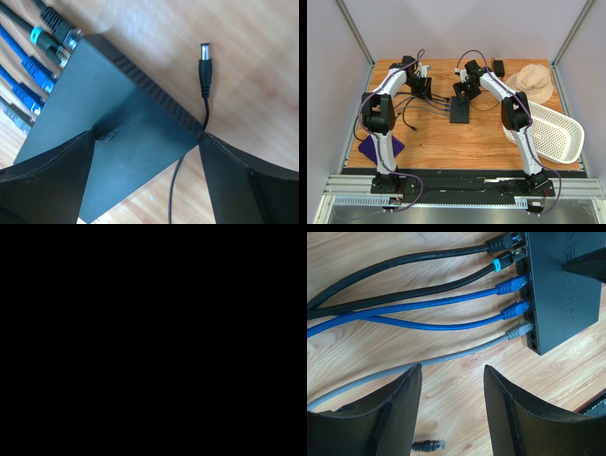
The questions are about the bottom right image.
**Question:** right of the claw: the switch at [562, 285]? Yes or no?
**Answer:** yes

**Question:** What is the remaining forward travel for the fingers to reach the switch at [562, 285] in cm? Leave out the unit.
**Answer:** 11.3

